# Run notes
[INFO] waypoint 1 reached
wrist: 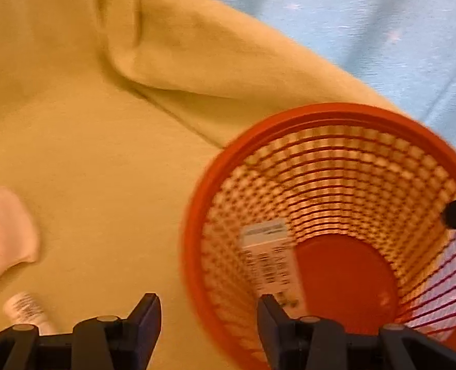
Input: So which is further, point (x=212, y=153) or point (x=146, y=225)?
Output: point (x=212, y=153)
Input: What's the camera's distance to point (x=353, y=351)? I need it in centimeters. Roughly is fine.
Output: 9
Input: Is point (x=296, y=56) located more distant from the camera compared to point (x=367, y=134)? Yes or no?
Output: yes
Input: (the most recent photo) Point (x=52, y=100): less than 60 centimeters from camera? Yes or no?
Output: yes
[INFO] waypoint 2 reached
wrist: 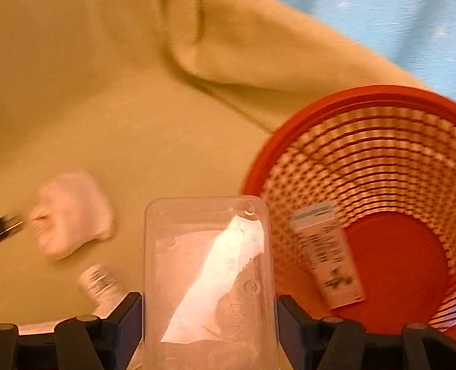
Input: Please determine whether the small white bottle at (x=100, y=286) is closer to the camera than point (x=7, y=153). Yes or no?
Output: yes
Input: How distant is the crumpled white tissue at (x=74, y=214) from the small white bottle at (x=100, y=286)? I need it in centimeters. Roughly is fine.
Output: 7
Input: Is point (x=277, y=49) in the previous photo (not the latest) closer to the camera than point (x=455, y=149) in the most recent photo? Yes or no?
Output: no
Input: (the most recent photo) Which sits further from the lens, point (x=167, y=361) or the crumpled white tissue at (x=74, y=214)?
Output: crumpled white tissue at (x=74, y=214)
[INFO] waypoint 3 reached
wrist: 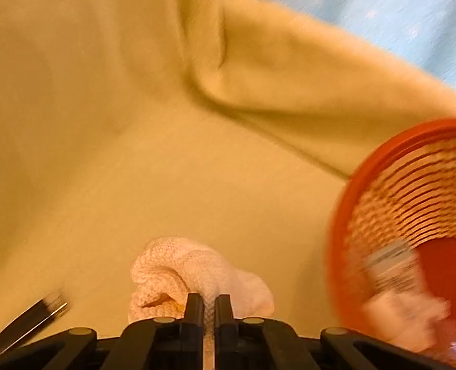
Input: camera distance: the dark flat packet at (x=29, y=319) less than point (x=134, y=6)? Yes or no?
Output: yes
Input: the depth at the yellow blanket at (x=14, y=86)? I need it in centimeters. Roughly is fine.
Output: 26
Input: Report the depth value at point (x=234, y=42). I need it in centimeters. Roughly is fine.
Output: 46
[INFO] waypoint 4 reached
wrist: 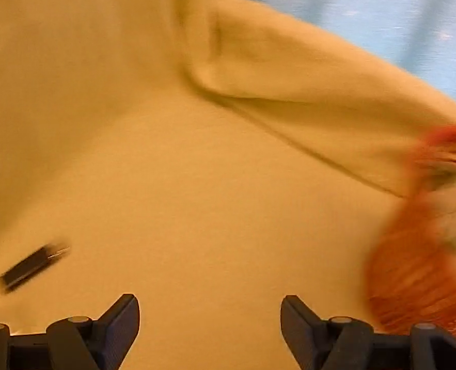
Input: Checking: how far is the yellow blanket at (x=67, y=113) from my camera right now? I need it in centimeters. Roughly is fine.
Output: 41
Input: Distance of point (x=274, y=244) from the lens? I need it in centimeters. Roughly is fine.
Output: 44
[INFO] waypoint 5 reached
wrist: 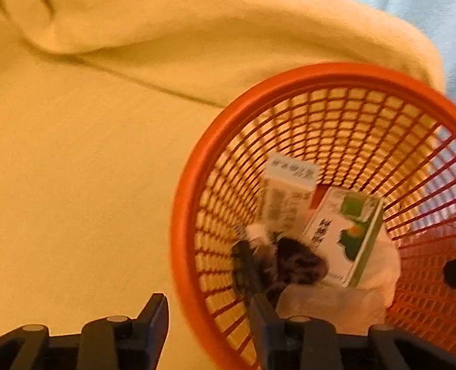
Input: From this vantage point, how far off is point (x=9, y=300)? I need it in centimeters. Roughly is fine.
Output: 33
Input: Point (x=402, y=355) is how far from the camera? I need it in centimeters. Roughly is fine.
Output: 8
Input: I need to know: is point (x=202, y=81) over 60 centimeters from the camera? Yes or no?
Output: no
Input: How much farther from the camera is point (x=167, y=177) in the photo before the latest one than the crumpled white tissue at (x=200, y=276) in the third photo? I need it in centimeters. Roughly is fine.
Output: 33
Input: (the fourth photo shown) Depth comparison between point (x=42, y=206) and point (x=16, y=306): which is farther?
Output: point (x=42, y=206)
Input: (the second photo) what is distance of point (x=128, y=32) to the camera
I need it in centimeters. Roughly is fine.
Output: 46
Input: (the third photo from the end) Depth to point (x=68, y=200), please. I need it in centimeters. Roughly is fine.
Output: 38
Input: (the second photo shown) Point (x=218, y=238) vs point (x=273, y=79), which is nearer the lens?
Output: point (x=218, y=238)
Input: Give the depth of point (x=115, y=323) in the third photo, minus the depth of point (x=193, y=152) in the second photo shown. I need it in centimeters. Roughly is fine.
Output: -16
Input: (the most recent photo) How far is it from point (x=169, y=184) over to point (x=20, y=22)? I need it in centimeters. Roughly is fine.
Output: 29
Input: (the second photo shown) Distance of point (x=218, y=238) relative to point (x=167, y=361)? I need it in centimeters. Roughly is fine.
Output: 5
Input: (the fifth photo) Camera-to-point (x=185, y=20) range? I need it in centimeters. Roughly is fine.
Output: 38
